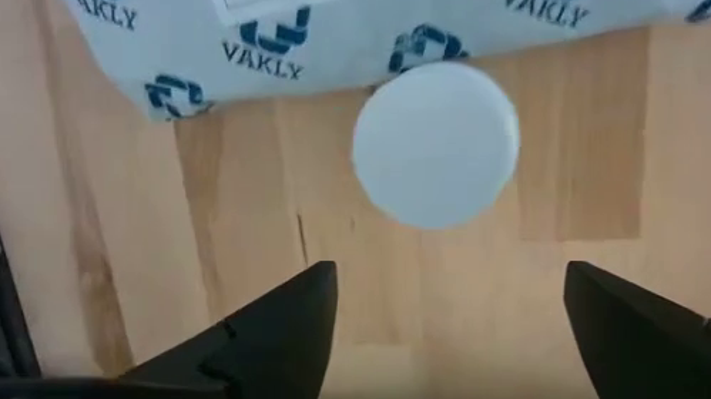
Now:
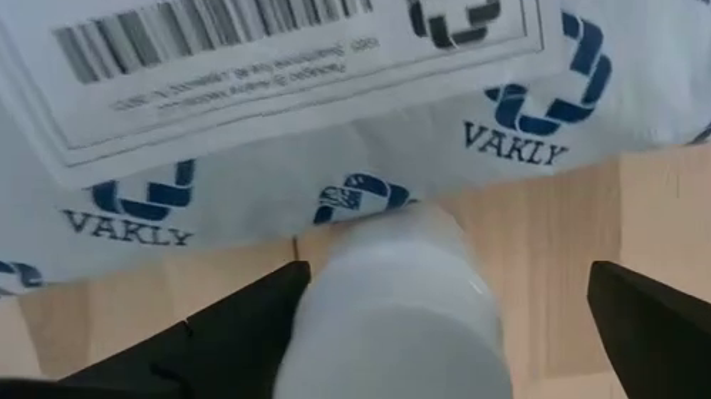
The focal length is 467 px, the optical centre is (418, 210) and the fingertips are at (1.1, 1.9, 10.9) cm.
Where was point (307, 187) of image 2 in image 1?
[385, 35]
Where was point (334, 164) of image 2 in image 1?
[406, 16]
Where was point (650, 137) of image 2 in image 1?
[658, 3]
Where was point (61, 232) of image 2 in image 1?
[219, 58]
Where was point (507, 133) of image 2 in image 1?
out of view
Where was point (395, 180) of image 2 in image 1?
[451, 31]
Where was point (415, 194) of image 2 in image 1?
[466, 47]
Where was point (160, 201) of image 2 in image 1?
[284, 38]
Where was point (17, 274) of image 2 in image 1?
[188, 91]
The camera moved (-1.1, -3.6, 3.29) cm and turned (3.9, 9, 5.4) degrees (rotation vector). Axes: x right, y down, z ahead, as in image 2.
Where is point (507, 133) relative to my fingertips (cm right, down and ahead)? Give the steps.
In image 1: out of view, so can't triangulate
Depth ≈ 9.2 cm
Right of the camera = (x − centre x) × depth / focal length = (507 − 418) × 9.2 / 467 = 1.8 cm
Down from the camera = (y − centre y) × depth / focal length = (133 − 210) × 9.2 / 467 = -1.5 cm
From the fingertips = (right, down, depth) − fingertips = (1.8, -1.5, 9.2) − (1.1, 1.9, 10.9) = (0.7, -3.4, -1.7) cm
Between the fingers? no
